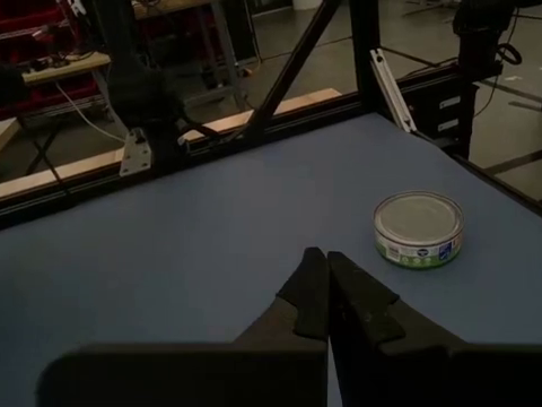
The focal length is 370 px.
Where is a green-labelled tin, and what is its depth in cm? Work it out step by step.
Location: (418, 216)
Opposite edges: (375, 230), (462, 230)
Apparent size = 462 − 375 = 87 px
Actual size ≈ 7.8 cm
Distance = focal length × actual size / apparent size = 370 × 7.8 / 87 = 33.2 cm
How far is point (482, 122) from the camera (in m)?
2.44
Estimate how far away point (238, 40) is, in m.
3.82
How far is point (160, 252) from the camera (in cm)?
43.4
